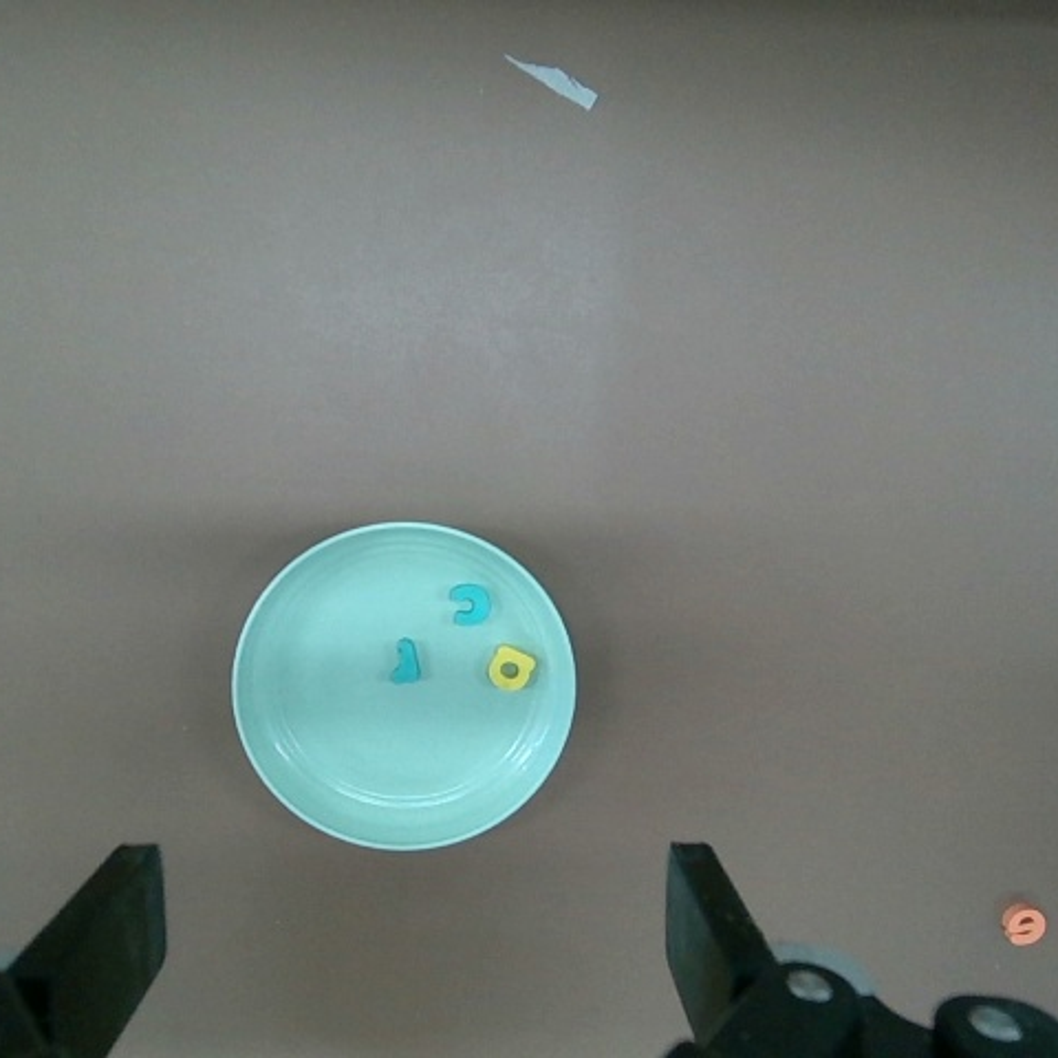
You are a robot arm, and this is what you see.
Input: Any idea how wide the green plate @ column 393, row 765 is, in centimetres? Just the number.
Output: 19.5
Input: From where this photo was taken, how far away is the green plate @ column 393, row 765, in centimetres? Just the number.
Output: 51.8
